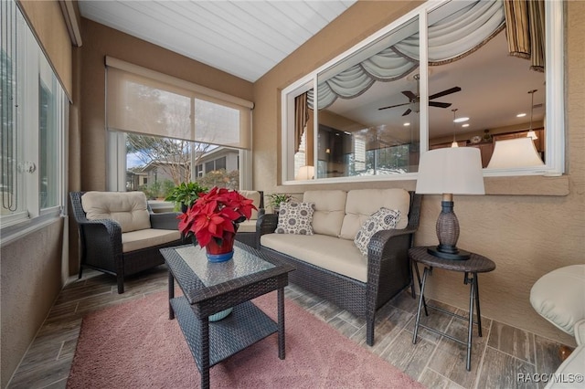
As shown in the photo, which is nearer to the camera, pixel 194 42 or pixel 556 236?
pixel 556 236

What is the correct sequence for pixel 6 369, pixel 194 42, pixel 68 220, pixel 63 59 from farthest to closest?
pixel 194 42 > pixel 68 220 > pixel 63 59 > pixel 6 369

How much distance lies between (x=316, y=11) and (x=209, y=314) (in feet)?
10.1

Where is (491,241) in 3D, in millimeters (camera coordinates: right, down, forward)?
(1455, 344, 1562)

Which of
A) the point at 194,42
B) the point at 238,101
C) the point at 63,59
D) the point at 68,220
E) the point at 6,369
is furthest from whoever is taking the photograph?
the point at 238,101

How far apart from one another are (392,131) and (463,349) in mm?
1931

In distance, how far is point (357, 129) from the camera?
272 centimetres

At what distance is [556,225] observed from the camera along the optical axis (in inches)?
52.3

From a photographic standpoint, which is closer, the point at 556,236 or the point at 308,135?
the point at 556,236

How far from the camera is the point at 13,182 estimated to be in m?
1.31

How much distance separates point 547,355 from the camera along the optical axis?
122cm

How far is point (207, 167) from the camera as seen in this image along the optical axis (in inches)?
139

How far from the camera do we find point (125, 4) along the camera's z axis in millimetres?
2320

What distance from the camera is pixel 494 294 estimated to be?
61.2 inches

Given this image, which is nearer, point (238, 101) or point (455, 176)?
point (455, 176)

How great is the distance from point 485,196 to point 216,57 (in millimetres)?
3702

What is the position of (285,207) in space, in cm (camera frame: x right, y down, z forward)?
(-8, 15, 244)

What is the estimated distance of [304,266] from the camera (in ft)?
5.72

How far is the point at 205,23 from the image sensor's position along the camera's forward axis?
8.48 feet

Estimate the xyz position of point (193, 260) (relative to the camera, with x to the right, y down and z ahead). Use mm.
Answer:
(-607, 406, 1307)

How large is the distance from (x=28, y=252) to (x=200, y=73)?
9.96 ft

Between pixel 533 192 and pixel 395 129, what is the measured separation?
1.24 metres

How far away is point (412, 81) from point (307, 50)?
5.12 feet
